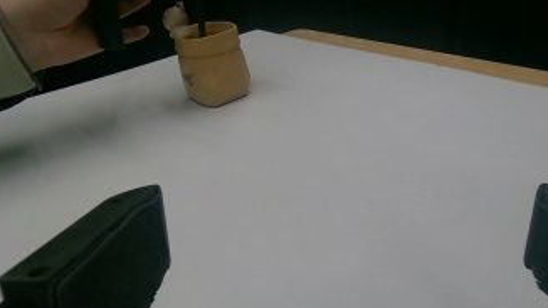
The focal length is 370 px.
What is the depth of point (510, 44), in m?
1.522
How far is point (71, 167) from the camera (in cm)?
33.7
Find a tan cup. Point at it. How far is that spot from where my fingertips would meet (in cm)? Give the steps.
Where the fingertips would meet: pixel (341, 192), depth ≈ 11.2 cm
Tan cup: pixel (212, 59), depth ≈ 39.0 cm
Ahead = object depth − fingertip depth = 39.0 − 11.2 = 27.8 cm
Right of the fingertips ≈ -11.5 cm
Down from the fingertips ≈ -12.6 cm
Total distance = √(ahead² + right² + down²) = √(27.8² + (-11.5)² + (-12.6)²) = 32.6 cm
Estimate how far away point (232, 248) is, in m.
0.232
